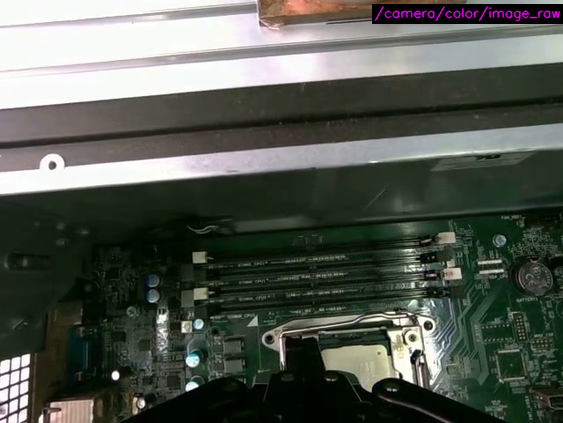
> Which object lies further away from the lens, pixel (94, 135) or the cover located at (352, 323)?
the cover located at (352, 323)
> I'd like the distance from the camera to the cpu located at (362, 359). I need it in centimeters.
approx. 19.5 cm
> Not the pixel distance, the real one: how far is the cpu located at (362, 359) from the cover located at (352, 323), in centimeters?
approx. 2.0 cm
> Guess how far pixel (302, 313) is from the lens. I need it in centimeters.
approx. 20.7 cm
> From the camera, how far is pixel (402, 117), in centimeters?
approx. 7.2 cm
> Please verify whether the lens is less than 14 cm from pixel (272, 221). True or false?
false
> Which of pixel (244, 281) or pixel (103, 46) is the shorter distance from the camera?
pixel (244, 281)
